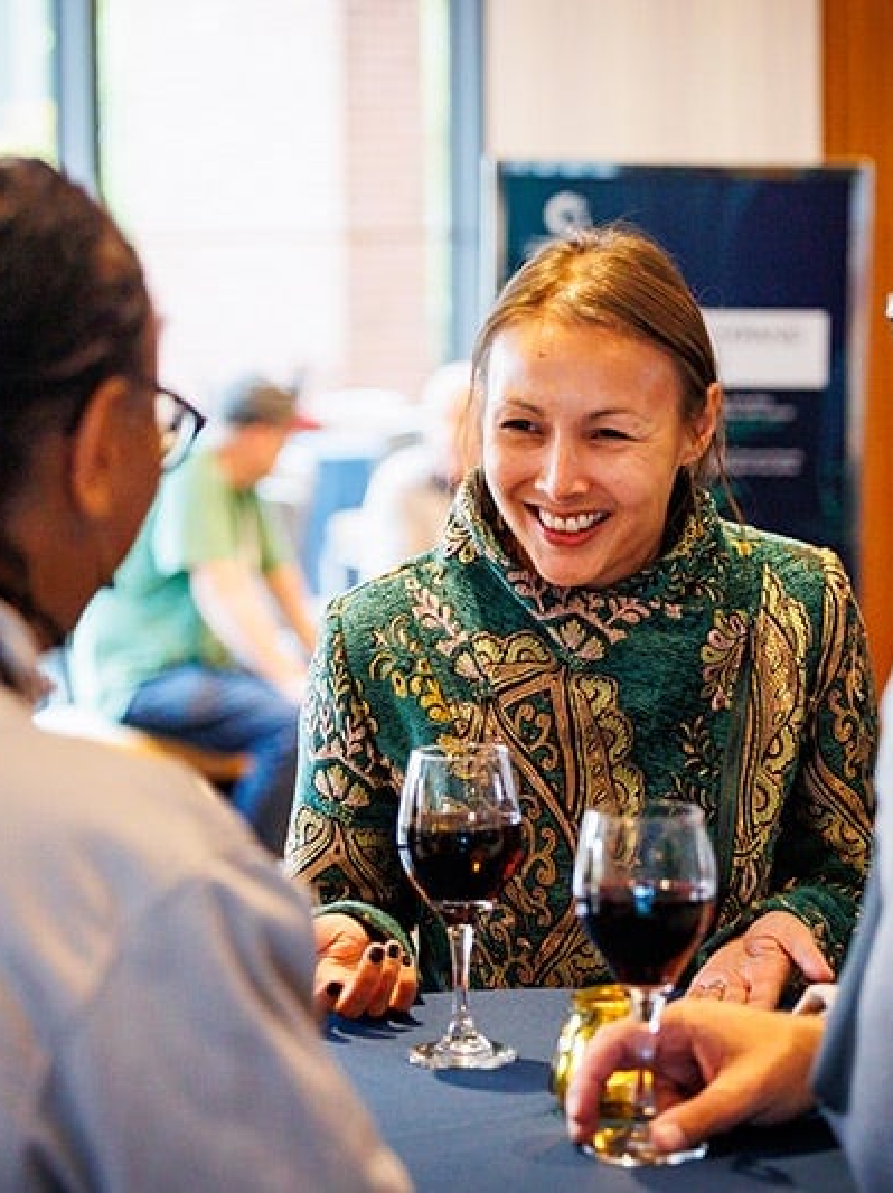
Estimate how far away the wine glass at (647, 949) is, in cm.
176.1
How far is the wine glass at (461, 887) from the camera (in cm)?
202.1
